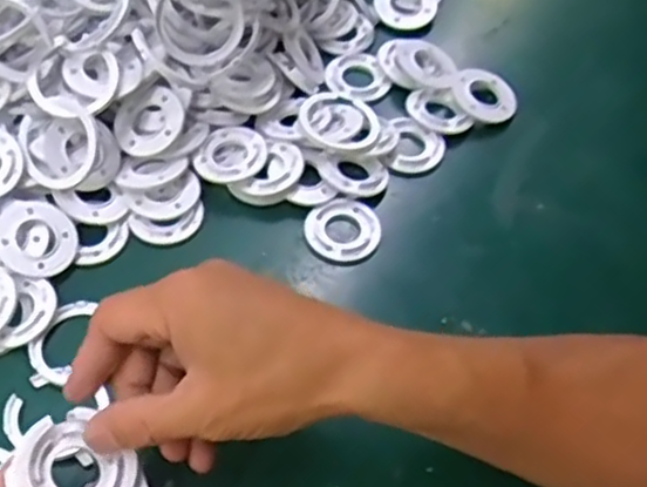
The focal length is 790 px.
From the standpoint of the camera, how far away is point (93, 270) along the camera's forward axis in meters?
0.45

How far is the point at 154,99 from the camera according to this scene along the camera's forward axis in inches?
18.71

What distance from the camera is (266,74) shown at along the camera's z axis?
49.6 cm

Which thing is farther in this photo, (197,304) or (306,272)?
(306,272)

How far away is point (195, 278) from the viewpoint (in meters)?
0.33

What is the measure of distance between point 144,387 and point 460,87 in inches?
11.54

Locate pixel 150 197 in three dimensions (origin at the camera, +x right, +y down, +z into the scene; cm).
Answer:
(-10.3, -2.6, 46.9)

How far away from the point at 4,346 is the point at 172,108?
0.550 feet

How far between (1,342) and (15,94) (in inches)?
5.74

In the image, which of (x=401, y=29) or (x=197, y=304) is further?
(x=401, y=29)

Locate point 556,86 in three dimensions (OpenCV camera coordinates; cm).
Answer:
(16.1, -10.8, 56.4)

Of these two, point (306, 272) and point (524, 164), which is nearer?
point (306, 272)

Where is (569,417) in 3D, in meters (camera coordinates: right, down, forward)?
(0.101, 0.073, 0.327)

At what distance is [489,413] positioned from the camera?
0.32 meters

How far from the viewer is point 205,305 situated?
31.5cm

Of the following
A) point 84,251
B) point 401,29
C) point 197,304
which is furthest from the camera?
point 401,29

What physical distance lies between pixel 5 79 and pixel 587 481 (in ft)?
1.24

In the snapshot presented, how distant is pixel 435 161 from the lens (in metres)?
0.51

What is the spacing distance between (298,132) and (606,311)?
20.8 cm

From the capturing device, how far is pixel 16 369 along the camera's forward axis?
16.15 inches

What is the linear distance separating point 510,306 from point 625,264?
0.08m

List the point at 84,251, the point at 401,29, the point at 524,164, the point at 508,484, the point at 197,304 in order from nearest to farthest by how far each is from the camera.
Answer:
the point at 197,304, the point at 508,484, the point at 84,251, the point at 524,164, the point at 401,29

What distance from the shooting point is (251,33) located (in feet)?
1.58
